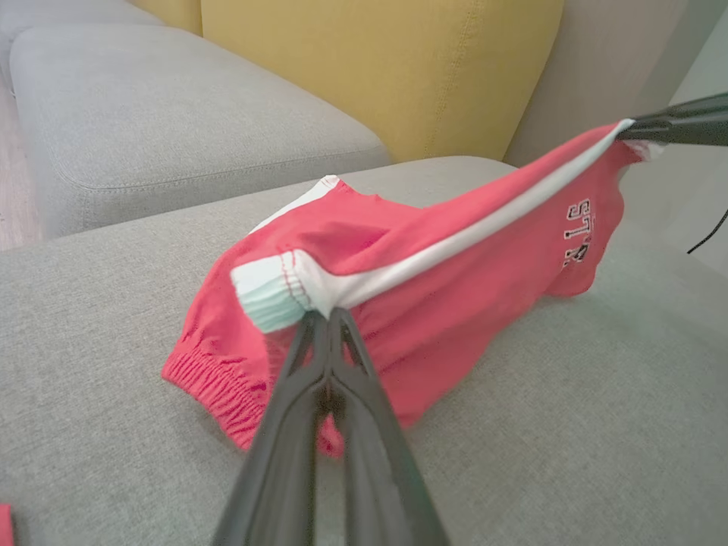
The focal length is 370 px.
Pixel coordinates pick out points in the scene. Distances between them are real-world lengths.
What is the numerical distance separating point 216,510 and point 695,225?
1.168 meters

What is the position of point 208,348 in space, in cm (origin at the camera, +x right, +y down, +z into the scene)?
(-7.3, 3.5, 16.6)

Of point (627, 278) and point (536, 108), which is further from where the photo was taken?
point (536, 108)

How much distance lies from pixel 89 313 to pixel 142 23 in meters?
1.481

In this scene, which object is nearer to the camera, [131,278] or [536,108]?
[131,278]

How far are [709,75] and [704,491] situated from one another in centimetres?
96.9

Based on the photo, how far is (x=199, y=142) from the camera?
52.3cm

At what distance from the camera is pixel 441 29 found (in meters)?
0.645

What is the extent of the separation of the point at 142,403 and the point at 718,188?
117.6 centimetres

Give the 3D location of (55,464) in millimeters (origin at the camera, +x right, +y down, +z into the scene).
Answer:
(-141, 88, 149)

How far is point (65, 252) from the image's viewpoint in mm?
265

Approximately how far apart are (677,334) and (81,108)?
0.817 m

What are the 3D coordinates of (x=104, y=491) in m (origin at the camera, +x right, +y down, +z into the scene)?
(-0.115, 0.097, 0.146)

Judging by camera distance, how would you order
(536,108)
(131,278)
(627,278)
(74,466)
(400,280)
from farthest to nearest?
(536,108)
(627,278)
(131,278)
(74,466)
(400,280)

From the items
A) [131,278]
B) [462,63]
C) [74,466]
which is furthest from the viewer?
[462,63]

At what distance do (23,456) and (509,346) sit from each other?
29.5 centimetres

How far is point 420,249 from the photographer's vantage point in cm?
13.7

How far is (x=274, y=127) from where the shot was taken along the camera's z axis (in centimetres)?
61.1

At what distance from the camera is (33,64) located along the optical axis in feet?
2.341

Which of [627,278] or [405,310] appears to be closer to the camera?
[405,310]

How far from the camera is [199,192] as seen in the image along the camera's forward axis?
49.9cm

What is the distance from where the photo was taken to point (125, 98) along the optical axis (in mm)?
578

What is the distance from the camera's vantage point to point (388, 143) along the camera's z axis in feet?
2.559
